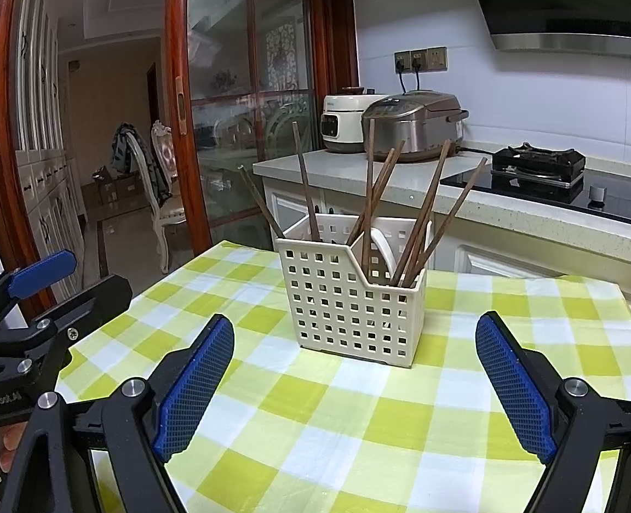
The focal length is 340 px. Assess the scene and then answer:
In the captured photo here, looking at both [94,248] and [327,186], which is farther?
[94,248]

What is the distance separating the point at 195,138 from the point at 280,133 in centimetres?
41.5

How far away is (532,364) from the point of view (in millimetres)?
77

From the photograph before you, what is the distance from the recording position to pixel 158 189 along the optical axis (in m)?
2.275

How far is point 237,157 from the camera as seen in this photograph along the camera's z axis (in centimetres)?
136.8

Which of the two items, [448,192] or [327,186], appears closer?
[448,192]

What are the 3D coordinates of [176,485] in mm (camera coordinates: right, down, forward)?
(-133, 210, 240)

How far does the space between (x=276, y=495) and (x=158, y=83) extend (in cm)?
591.0

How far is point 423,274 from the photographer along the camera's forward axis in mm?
335

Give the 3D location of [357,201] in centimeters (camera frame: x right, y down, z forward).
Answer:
(10.8, -14.3, 86.6)

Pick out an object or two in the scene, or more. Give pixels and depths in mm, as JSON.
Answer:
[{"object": "white spoon", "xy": [386, 251], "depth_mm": 367}, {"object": "cream perforated utensil holder", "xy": [353, 303], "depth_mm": 345}, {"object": "green-and-white checked tablecloth", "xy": [364, 443], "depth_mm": 275}]

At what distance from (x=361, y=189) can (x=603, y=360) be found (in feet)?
2.127

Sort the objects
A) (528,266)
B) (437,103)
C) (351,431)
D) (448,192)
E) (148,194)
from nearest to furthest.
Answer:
1. (351,431)
2. (528,266)
3. (448,192)
4. (437,103)
5. (148,194)

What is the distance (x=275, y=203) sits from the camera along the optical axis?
4.094ft

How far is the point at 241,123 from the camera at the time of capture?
4.367 feet

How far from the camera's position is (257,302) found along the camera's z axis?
0.526 metres

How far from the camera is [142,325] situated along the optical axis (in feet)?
1.591

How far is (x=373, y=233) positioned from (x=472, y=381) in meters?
0.198
